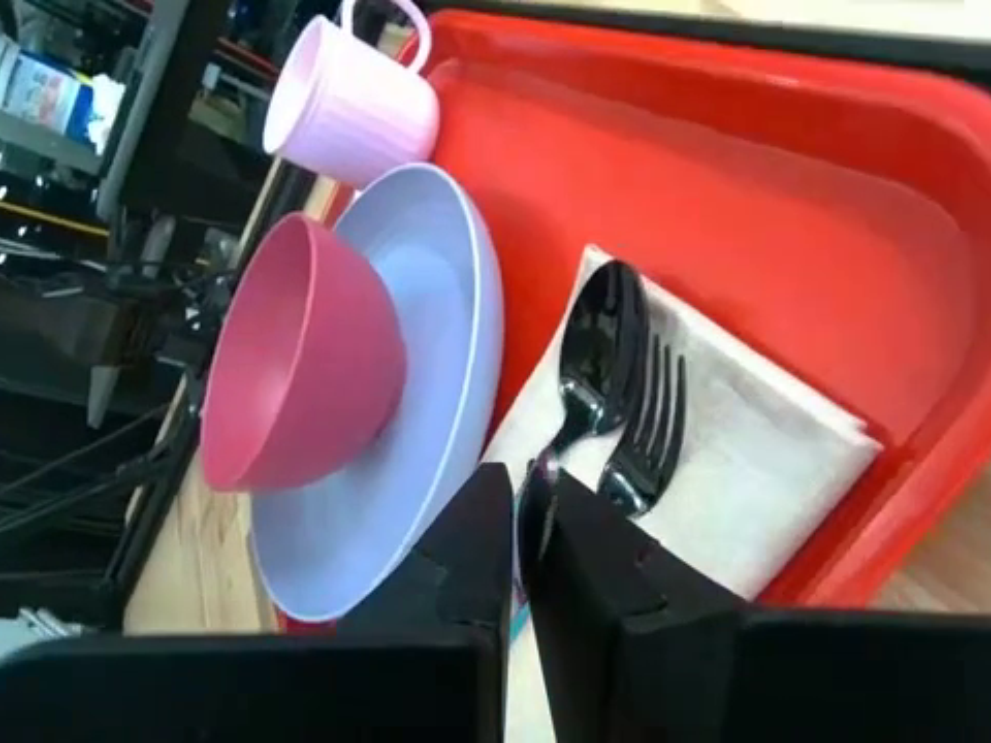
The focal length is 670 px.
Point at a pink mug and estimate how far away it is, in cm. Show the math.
Position in the image: (358, 95)
Opposite edges: (271, 94), (434, 94)
Size in the image = 434 − 271 = 163 px
True size ≈ 10.4 cm
Depth = focal length × true size / size in the image = 670 × 10.4 / 163 = 42.7 cm
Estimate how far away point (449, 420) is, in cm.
32.6
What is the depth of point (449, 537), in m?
0.076
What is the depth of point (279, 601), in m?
0.359
